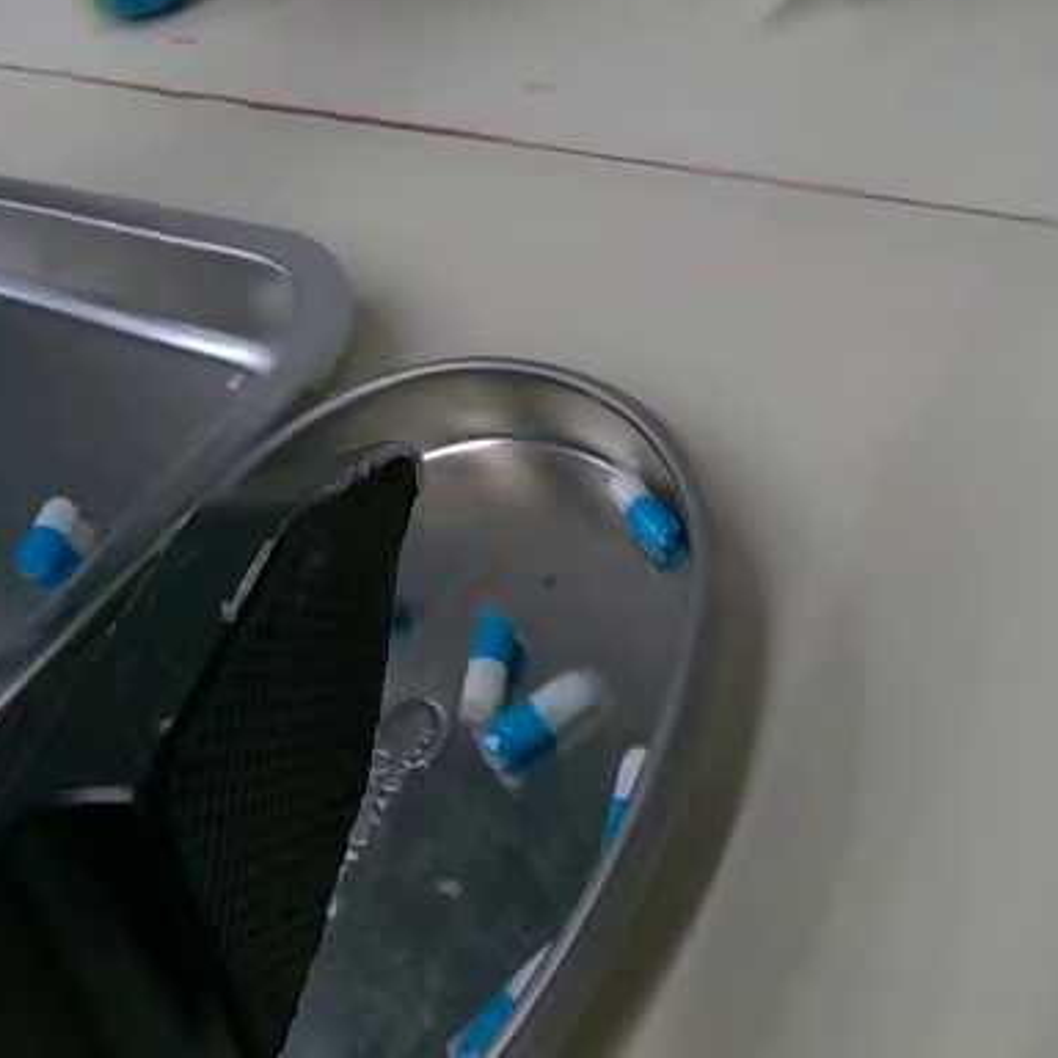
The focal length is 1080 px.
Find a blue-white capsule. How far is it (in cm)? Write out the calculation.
Position in the image: (563, 712)
Edges: (489, 757), (602, 684)
Apparent span = sqrt((602 - 489)^2 + (757 - 684)^2) = 135 px
True span: about 2.3 cm
Distance = focal length * true span / apparent span = 1080 * 2.3 / 135 = 18.4 cm
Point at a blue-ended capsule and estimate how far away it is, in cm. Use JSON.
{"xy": [497, 1009], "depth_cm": 15.1}
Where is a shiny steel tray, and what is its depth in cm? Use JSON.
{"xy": [23, 343], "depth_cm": 30.4}
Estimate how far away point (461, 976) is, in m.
0.16
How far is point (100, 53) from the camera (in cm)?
43.7
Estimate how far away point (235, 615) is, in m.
0.07
